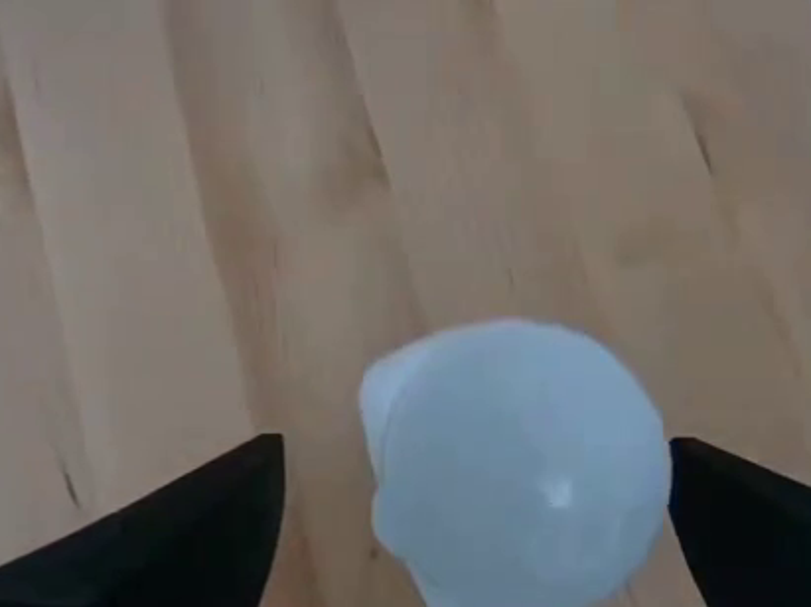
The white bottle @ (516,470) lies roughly 24mm from the fingertips.
